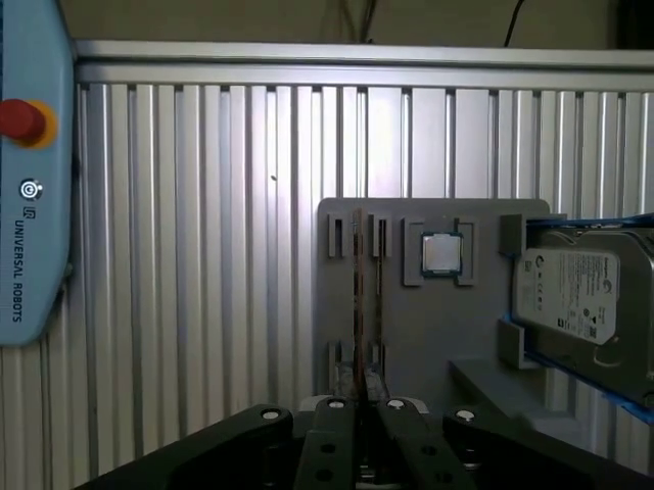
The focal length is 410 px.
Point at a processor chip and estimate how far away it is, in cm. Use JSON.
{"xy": [439, 252], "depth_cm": 34.0}
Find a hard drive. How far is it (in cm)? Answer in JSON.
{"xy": [572, 291], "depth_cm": 27.2}
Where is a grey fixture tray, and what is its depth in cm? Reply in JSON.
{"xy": [409, 327], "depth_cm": 35.3}
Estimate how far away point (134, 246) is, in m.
0.35
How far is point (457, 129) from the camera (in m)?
0.36
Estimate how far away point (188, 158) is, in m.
0.35
